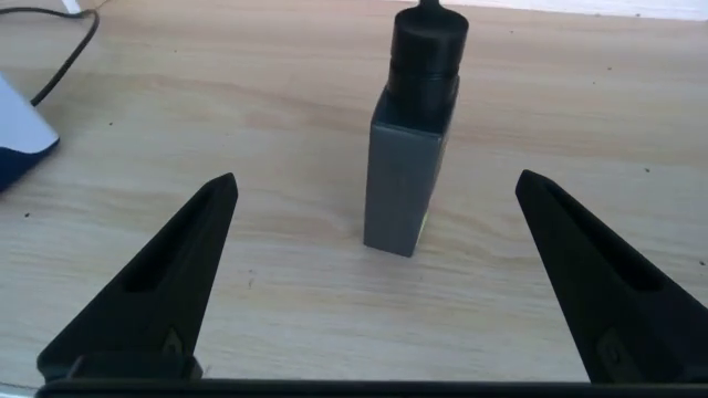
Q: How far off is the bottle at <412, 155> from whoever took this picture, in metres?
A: 0.162 m
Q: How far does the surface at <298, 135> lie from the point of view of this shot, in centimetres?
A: 28.8 cm
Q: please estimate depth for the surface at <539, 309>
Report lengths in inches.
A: 7.7 in
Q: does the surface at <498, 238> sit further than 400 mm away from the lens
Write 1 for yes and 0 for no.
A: 0
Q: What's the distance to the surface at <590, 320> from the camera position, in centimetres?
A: 8.4 cm
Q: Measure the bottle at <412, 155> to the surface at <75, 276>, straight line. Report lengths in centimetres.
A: 20.2 cm
